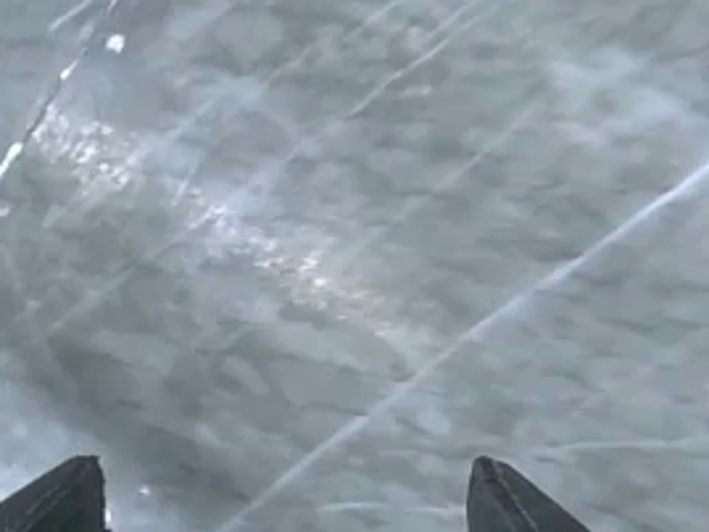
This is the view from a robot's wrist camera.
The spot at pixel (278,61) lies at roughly 12 in from the camera.
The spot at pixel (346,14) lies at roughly 12 in from the camera.
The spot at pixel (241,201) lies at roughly 12 in from the camera.
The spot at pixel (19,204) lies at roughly 12 in from the camera.
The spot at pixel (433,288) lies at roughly 11 in from the camera.
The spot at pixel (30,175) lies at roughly 12 in from the camera.
